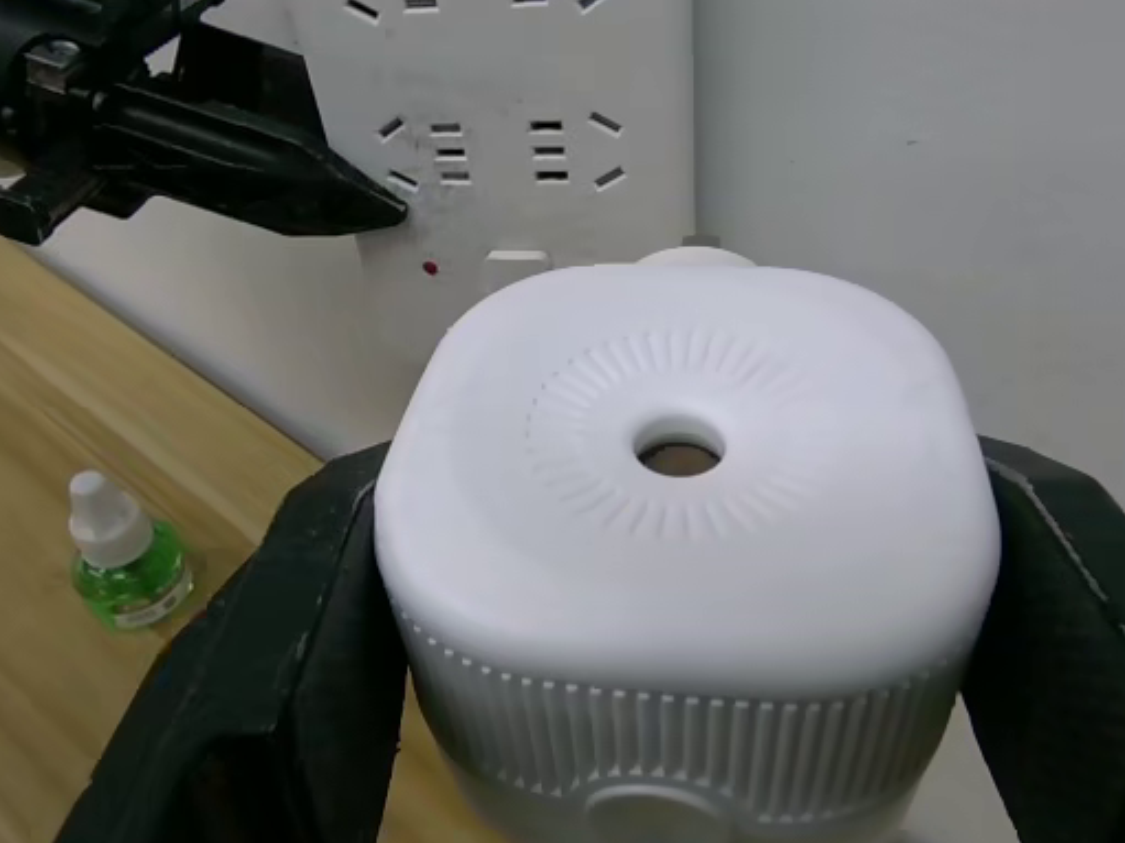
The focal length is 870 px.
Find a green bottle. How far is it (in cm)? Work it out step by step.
Pixel: (133, 575)
Edges: (78, 589), (148, 519)
Apparent size = sqrt((148 - 78)^2 + (589 - 519)^2) = 99 px
True size: about 4.0 cm
Distance from the camera = focal length * true size / apparent size = 870 * 4.0 / 99 = 35.2 cm
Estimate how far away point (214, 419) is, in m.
0.479
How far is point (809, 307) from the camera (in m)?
0.094
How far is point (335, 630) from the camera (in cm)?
6.7
